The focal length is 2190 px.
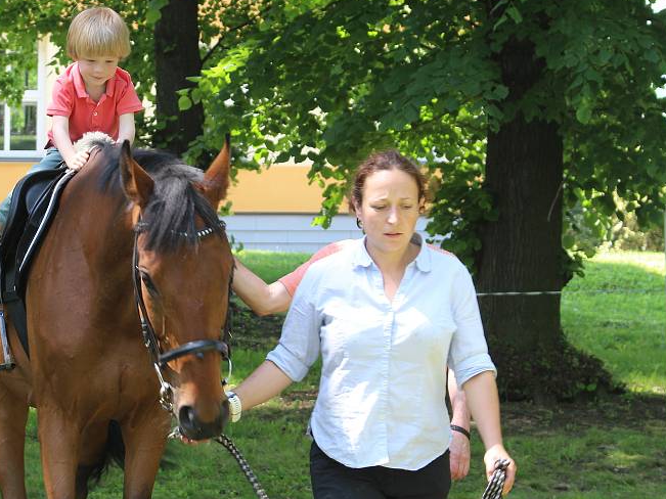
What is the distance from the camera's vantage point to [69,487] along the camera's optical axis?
291 inches

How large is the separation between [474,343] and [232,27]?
2001cm

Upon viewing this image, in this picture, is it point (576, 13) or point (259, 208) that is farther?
point (259, 208)

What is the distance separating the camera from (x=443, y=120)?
63.5 ft

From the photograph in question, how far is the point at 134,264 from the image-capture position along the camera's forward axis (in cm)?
636

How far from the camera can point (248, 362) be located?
66.9ft

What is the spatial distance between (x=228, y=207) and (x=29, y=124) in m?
22.1

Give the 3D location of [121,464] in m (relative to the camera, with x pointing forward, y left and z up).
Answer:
(8.91, 0.86, -0.87)

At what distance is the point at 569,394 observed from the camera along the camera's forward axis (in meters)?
17.8

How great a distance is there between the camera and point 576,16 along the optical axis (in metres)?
14.8

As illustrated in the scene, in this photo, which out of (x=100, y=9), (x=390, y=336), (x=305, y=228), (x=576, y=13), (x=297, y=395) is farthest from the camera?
(x=305, y=228)

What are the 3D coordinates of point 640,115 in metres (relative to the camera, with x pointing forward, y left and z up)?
(15.84, -2.22, 0.97)

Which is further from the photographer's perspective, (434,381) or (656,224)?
(656,224)

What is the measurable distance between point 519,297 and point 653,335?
25.5 feet

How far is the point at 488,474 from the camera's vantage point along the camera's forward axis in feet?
19.7

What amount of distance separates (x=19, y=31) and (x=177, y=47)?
562 cm

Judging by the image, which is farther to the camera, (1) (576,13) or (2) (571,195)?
(2) (571,195)

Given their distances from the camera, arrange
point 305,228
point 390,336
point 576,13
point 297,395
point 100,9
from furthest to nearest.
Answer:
point 305,228 → point 297,395 → point 576,13 → point 100,9 → point 390,336

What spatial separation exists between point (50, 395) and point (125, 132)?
1.47 m

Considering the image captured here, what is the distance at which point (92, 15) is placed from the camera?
8.03 meters

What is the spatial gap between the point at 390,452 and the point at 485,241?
12099 millimetres

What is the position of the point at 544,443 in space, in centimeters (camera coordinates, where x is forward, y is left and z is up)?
(1529, -148, -135)

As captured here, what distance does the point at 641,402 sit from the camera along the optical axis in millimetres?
18144
